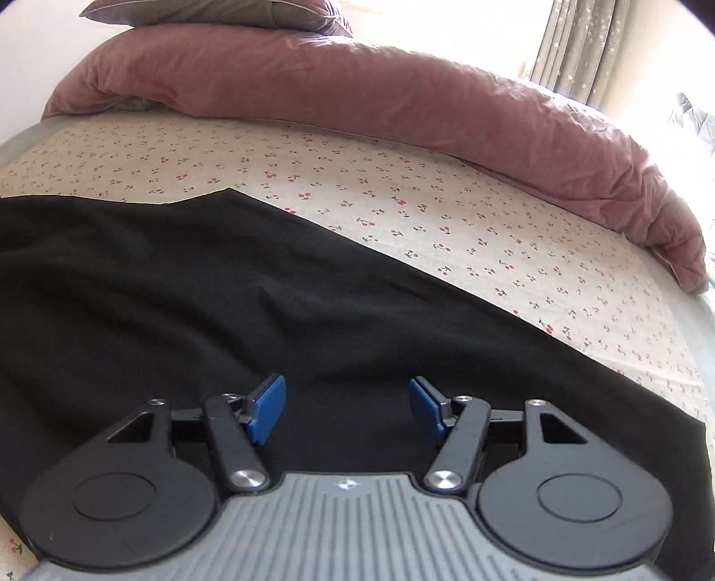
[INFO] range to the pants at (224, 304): 20.6 cm
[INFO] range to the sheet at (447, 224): 35.8 cm
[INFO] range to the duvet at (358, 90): 43.6 cm
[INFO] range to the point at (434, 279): 26.2 cm
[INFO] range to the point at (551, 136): 45.5 cm
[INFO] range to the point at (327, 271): 24.7 cm
